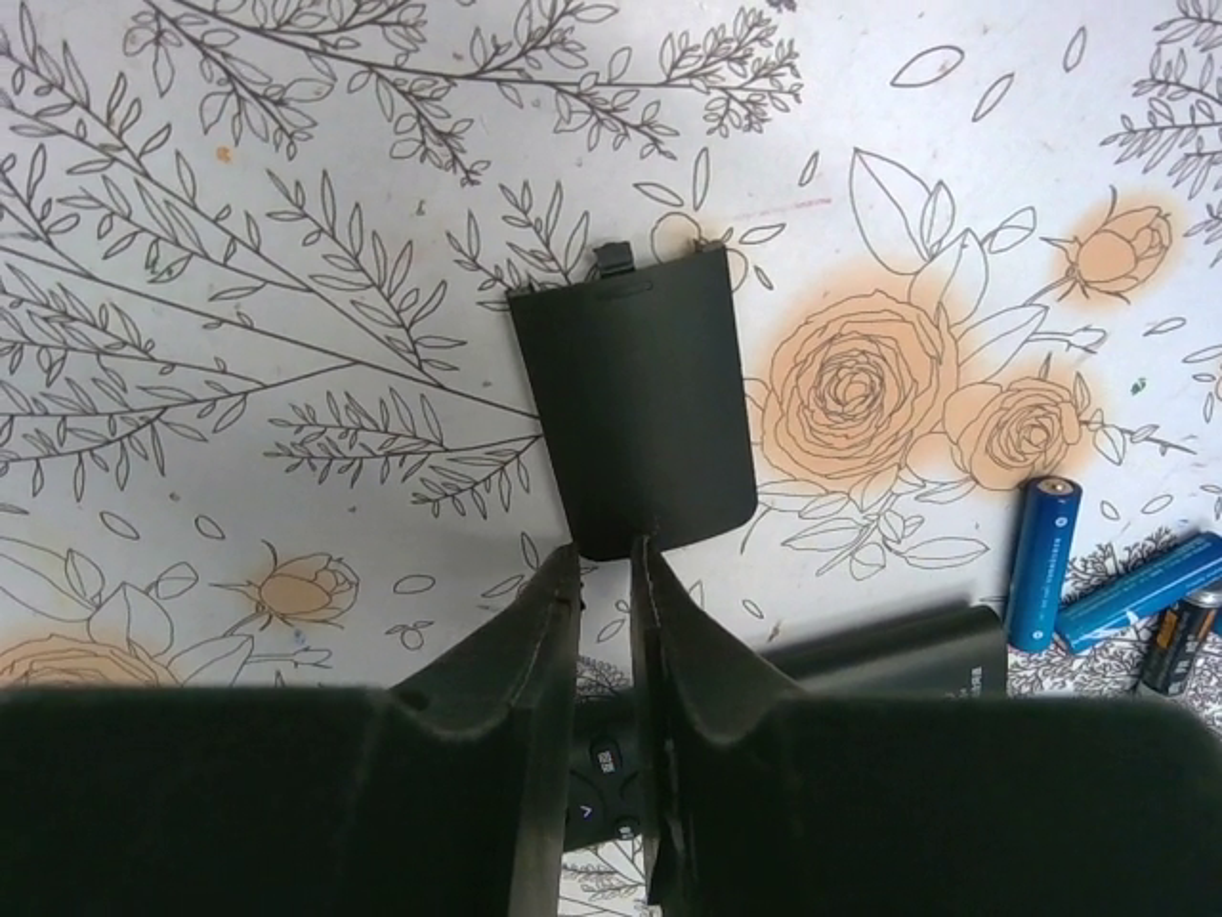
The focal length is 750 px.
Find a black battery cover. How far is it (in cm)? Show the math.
Position in the image: (640, 411)
Endpoints: (610, 244), (668, 548)
Apparent span = sqrt((668 - 610)**2 + (548 - 244)**2) = 309 px
Physical span ~ 6.0 cm
Distance = focal length * physical span / apparent span = 750 * 6.0 / 309 = 14.6 cm
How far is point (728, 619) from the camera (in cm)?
16.9
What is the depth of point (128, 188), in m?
0.113
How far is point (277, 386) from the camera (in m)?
0.130
